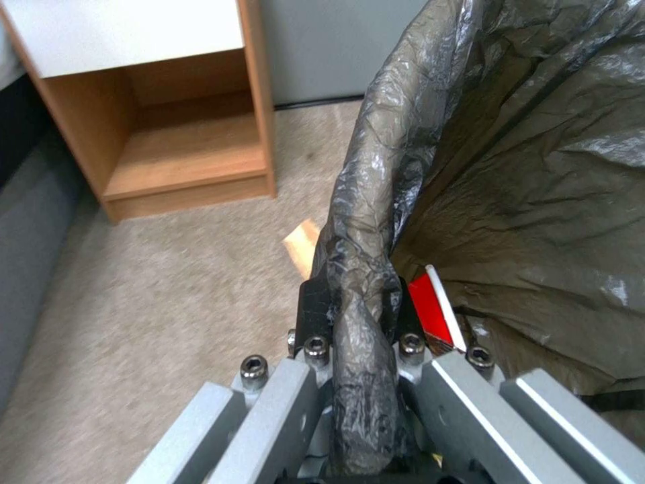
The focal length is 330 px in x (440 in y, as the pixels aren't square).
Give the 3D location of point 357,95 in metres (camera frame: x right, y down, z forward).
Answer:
(0.110, -0.336, 0.981)

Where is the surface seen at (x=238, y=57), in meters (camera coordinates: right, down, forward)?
(-0.224, -0.380, 0.881)

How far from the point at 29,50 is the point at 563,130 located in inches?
29.57

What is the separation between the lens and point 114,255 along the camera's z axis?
2.342 feet

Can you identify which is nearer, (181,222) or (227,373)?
(227,373)

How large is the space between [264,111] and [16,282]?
1.713 feet

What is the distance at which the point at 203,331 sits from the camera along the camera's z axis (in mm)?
600

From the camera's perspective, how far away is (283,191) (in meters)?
0.79

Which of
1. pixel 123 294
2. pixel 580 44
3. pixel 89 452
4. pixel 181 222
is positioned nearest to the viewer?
pixel 580 44

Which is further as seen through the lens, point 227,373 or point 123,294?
point 123,294

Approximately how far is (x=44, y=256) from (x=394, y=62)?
813 mm

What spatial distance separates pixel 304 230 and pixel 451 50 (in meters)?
0.53

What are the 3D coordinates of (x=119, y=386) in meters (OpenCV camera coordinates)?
(-0.342, 0.180, 0.553)

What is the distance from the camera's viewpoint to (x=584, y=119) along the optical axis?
7.32 inches

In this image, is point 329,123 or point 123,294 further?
point 329,123

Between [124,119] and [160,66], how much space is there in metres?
0.14

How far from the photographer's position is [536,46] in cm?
17.2

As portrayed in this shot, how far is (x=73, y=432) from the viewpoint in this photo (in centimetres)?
51.8

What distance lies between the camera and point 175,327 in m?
0.61

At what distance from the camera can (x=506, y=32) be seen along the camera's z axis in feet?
0.54

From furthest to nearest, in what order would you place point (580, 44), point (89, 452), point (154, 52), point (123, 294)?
point (123, 294)
point (154, 52)
point (89, 452)
point (580, 44)

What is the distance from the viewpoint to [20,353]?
586 millimetres

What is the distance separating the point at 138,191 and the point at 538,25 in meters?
0.76
